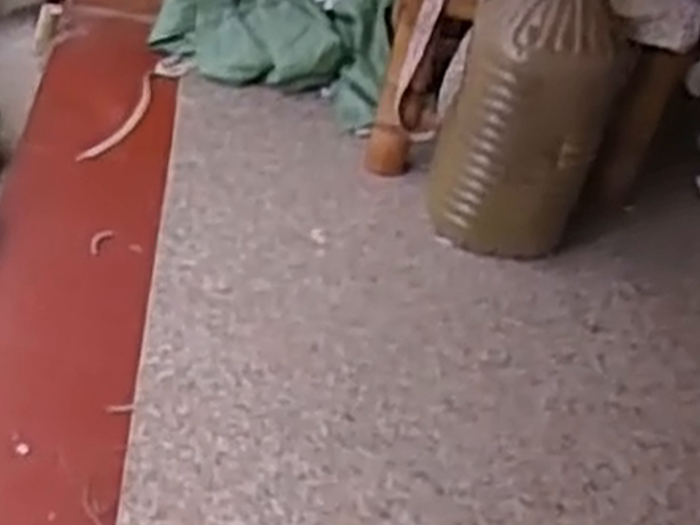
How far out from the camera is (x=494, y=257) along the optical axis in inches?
64.29

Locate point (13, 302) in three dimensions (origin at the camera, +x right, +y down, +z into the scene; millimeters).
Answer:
(-388, 45, 1355)

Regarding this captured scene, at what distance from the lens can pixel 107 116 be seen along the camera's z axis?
1.692m

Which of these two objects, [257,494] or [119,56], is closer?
[257,494]

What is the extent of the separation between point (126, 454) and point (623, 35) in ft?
2.816

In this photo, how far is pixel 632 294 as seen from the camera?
64.01 inches

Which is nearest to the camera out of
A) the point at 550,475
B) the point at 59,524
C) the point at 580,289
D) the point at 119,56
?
the point at 59,524

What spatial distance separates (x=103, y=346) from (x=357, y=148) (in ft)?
1.870

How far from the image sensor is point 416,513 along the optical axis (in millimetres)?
1249

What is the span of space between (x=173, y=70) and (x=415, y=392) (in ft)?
2.402

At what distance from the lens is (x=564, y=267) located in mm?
1649

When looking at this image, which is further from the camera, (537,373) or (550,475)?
(537,373)

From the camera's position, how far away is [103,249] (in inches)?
57.47

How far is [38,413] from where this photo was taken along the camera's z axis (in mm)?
1231

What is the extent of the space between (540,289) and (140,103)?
2.073 ft

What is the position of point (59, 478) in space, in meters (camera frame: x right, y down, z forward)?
(-0.289, 0.215, 1.168)

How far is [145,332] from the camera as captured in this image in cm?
136.3

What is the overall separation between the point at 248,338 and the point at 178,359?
0.356 feet

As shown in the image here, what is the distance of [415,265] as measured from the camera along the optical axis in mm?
1580

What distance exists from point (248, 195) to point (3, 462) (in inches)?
23.21

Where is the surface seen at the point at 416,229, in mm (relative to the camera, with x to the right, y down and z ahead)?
(87, -44, 1653)

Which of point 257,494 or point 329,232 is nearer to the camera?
point 257,494

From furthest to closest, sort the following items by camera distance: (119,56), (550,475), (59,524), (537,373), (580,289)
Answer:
(119,56)
(580,289)
(537,373)
(550,475)
(59,524)
